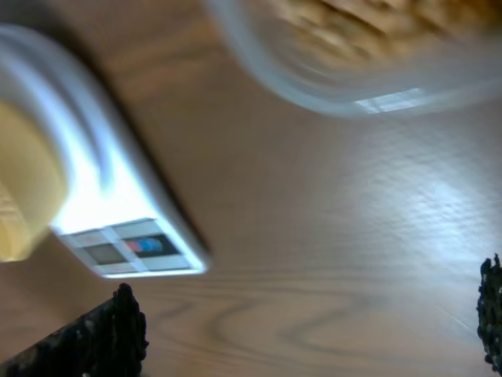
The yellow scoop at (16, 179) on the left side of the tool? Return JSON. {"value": true}
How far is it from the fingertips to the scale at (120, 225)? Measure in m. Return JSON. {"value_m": 0.233}
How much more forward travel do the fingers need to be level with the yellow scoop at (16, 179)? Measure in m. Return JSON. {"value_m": 0.115}
